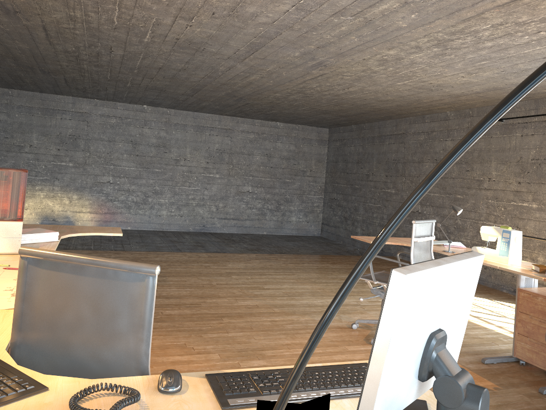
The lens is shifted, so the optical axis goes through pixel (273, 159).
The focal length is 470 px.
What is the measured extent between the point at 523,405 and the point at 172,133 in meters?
8.35

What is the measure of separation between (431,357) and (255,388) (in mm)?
449

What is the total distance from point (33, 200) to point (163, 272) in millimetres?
4831

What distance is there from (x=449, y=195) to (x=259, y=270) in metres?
3.22

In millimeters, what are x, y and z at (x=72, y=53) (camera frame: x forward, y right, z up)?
(5552, -2362, 1244)

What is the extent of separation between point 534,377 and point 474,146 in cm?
411

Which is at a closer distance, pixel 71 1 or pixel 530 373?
pixel 530 373

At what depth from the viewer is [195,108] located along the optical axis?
31.4 ft

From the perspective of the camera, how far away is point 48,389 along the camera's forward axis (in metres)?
1.10

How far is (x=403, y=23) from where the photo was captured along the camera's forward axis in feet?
11.8

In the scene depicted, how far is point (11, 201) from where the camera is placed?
135 inches

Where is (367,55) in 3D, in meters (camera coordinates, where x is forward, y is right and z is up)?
(4.58, 0.92, 1.01)

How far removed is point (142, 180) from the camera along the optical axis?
32.3 ft

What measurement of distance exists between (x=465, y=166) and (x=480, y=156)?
1.07 ft

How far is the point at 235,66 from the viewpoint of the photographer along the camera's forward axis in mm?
5529

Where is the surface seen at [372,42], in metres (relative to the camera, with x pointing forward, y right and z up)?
(4.16, 0.88, 1.03)

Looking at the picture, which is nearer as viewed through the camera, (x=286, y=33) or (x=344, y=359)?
(x=344, y=359)

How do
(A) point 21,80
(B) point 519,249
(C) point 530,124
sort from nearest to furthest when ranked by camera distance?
(B) point 519,249 < (C) point 530,124 < (A) point 21,80

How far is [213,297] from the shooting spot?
4.78 meters

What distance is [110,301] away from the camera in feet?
4.19

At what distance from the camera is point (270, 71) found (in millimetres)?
5657

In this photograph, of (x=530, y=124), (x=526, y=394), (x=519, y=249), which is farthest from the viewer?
(x=530, y=124)

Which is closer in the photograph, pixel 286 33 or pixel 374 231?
pixel 286 33
